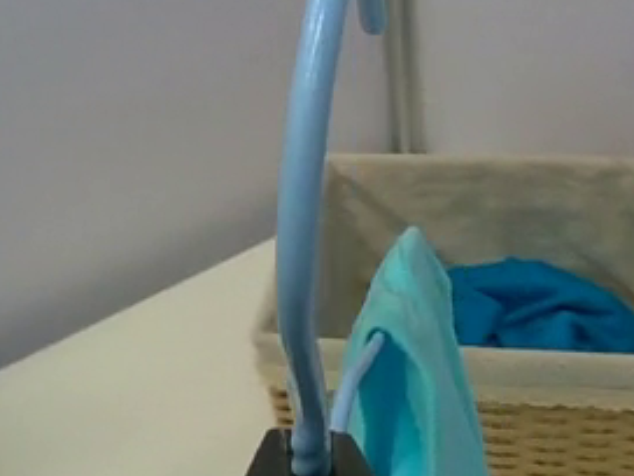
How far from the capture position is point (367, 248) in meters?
0.874

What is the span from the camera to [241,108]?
3.270 feet

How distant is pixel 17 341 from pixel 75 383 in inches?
4.47

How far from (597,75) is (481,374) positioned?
14.17 inches

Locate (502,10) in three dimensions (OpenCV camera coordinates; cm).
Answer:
(18.3, -22.2, 92.3)

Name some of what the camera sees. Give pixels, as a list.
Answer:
- hook (301,176)

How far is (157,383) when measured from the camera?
88.3 centimetres

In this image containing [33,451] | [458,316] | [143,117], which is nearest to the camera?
[458,316]

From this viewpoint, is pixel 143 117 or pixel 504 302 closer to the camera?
pixel 504 302

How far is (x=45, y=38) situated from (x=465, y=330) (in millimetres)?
457

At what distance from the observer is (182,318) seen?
95.9 centimetres

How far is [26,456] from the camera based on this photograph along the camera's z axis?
0.825 m

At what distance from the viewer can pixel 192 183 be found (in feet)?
3.298

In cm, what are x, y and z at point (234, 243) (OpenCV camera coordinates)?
(-9.7, 0.9, 107.7)

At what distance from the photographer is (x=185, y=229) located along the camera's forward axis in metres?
1.029

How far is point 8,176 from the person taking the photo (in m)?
0.881

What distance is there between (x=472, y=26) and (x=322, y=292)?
1.166 ft

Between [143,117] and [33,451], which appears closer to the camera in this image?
[33,451]
